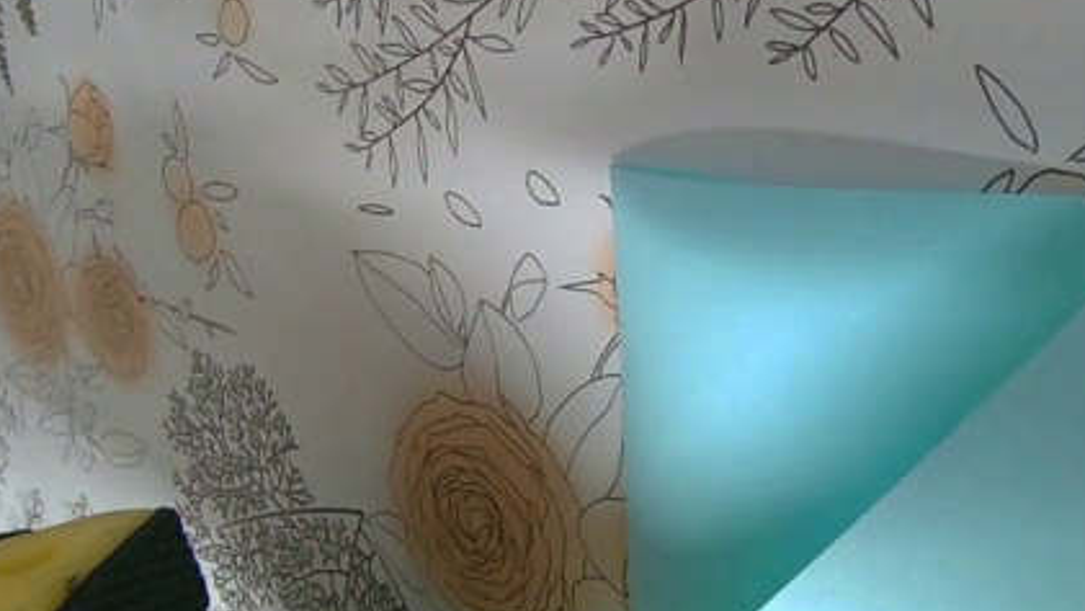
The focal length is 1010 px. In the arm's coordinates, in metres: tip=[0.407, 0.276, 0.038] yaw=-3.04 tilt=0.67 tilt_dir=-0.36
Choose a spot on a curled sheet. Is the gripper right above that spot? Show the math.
Curled sheet: at (941, 426)
Where the gripper would land: (802, 463)
Error right in the image ≈ 0.016 m
Error up in the image ≈ 0.007 m
Image right, in the arm's axes = (cos(yaw), sin(yaw)) = (cos(-3.04), sin(-3.04)) = (-0.995, -0.101)
Image up, in the arm's axes = (-sin(yaw), cos(yaw)) = (0.101, -0.995)
Move = error right × image right + error up × image up = 0.016 × (-0.995, -0.101) + 0.007 × (0.101, -0.995) = (-0.015, -0.009) m
Target = tip + move = (0.407, 0.276) + (-0.015, -0.009) = (0.392, 0.267) m
Length of the move = √((-0.015)² + (-0.009)²) = 0.017 m
Lined up (within 0.02 m)? 0.017 < 0.02, so yes
